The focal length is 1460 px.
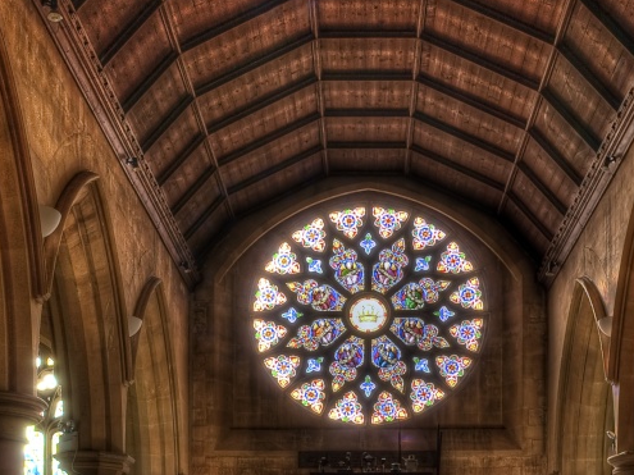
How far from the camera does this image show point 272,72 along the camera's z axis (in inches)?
756

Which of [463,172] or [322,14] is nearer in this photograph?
[322,14]

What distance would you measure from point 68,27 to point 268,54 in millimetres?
5163

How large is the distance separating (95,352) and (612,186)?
6.32 metres

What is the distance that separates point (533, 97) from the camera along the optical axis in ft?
60.3

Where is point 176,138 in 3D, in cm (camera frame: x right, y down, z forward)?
(-182, -127, 1893)

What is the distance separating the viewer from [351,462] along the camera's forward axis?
73.6ft

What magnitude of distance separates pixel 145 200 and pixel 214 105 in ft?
5.14

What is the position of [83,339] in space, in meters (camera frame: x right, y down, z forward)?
(-2.61, 1.15, 16.39)

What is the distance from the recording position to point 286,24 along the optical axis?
1812 centimetres

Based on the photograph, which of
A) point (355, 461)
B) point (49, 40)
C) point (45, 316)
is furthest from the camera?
point (355, 461)

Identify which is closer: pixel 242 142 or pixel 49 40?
pixel 49 40

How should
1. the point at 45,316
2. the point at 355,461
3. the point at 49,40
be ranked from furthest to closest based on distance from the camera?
the point at 355,461 → the point at 45,316 → the point at 49,40

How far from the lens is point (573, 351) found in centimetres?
2046

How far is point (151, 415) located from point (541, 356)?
6236 mm

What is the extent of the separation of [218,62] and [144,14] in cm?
257

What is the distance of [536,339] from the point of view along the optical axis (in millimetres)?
22780

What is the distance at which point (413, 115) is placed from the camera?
70.1ft

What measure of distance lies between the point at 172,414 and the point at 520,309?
19.1ft

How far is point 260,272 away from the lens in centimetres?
2363

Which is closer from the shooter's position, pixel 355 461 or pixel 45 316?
pixel 45 316

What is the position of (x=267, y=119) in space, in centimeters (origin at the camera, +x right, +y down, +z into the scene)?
(-70, -166, 2064)

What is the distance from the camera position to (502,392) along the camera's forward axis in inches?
899
